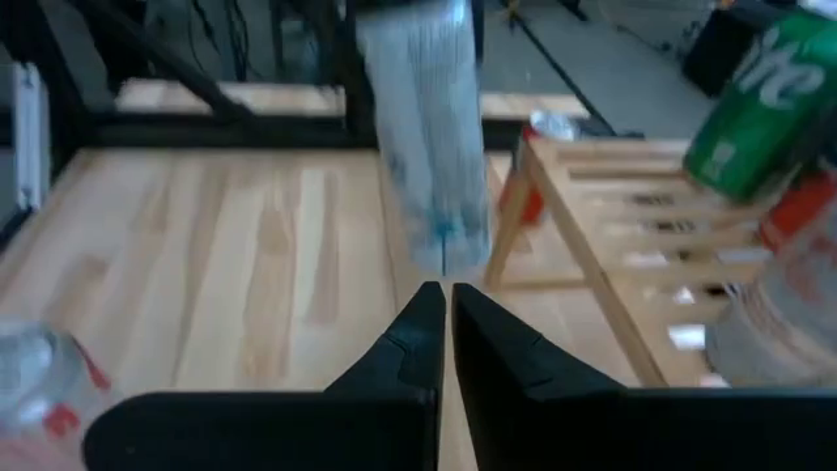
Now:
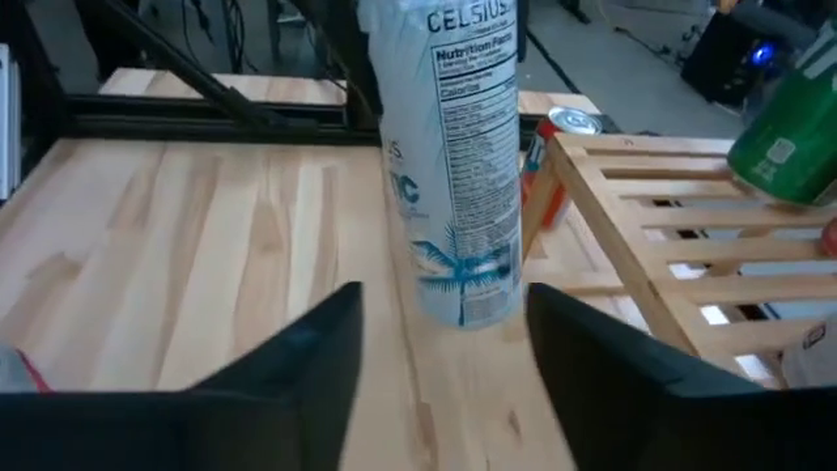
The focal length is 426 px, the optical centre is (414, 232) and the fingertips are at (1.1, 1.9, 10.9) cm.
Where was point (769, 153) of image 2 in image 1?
[715, 154]
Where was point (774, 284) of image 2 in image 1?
[713, 271]
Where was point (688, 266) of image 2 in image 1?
[640, 257]
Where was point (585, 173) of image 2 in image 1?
[552, 174]
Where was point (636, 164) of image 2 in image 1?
[601, 164]
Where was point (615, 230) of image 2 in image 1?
[576, 226]
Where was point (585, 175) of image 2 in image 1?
[552, 177]
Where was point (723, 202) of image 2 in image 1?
[679, 198]
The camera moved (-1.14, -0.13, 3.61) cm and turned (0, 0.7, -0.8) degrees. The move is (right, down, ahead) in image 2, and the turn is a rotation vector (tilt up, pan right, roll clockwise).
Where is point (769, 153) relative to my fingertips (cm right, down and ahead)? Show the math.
In image 1: (715, 154)
Lens distortion: small
With the camera's turn undone = (715, 154) rotated by (0, -0.7, 0.8) degrees = (708, 159)
Shift in x = 708 - 769 = -61 px
Pixels from centre = 708 - 414 = 294 px
Depth = (focal length * move right - pixels from centre * move ahead) / shift = (426 * (-1.14) - 294 * 3.61) / (-61) = (-485.64 - 1061.34) / (-61) = -1546.98 / (-61) = 25.4 cm
Right of the camera ~ 21.5 cm
Down from the camera ~ -4.7 cm
From the fingertips = (right, down, depth) - fingertips = (21.5, -4.7, 25.4) - (1.1, 1.9, 10.9) = (20.4, -6.6, 14.5) cm
Between the fingers? no
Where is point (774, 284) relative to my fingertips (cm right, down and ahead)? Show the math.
In image 1: (713, 271)
Lens distortion: small
With the camera's turn undone = (713, 271) rotated by (0, -0.7, 0.8) degrees = (705, 275)
Shift in x = 705 - 774 = -69 px
Pixels from centre = 705 - 414 = 291 px
Depth = (focal length * move right - pixels from centre * move ahead) / shift = (426 * (-1.14) - 291 * 3.61) / (-69) = (-485.64 - 1050.51) / (-69) = -1536.15 / (-69) = 22.3 cm
Right of the camera ~ 19.1 cm
Down from the camera ~ 2.8 cm
From the fingertips = (right, down, depth) - fingertips = (19.1, 2.8, 22.3) - (1.1, 1.9, 10.9) = (18.0, 0.9, 11.4) cm
Between the fingers? no
